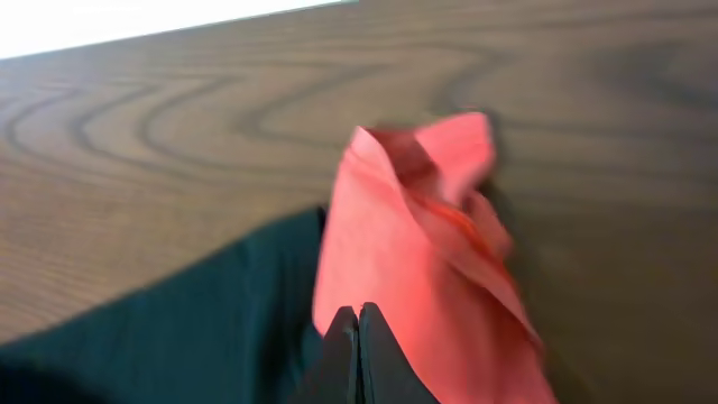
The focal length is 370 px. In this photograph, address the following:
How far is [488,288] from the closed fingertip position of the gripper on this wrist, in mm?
74

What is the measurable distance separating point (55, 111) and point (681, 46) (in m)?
0.485

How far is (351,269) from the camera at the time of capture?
175mm

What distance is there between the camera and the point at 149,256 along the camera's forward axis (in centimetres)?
24.0

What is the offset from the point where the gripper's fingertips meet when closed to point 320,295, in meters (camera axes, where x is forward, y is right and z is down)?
(0.091, -0.018, 0.014)

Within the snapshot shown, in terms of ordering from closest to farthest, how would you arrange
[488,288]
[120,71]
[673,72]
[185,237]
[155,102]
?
[488,288] < [673,72] < [185,237] < [155,102] < [120,71]

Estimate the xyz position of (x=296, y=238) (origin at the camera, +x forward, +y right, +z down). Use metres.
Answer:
(0.206, -0.033, 0.021)

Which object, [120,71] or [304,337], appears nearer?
[304,337]

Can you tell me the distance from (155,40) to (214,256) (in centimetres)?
24.0

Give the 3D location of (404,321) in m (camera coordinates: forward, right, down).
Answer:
(0.148, 0.020, 0.049)

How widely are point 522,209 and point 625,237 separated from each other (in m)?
0.042

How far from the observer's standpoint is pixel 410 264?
0.512 ft

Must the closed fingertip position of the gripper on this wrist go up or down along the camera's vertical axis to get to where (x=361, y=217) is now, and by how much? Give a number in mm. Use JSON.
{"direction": "up", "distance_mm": 27}

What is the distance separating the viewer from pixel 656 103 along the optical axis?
0.548ft

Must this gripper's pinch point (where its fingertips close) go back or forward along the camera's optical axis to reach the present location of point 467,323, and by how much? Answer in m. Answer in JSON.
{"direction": "forward", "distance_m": 0.049}

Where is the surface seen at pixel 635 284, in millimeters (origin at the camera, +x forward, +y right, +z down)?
(144, 112, 34)

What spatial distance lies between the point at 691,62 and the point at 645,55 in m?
0.018

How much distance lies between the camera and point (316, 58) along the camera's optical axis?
25.5 cm

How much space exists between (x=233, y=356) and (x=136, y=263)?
4.12 inches

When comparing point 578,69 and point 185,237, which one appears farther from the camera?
point 185,237

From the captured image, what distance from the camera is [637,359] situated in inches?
5.35

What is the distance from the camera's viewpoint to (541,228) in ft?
0.539

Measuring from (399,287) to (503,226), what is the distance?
0.058m

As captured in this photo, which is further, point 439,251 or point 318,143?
point 318,143

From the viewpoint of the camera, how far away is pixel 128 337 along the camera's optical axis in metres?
0.221

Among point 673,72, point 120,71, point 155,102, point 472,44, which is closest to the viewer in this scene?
point 673,72

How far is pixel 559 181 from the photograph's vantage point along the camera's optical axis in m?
0.169
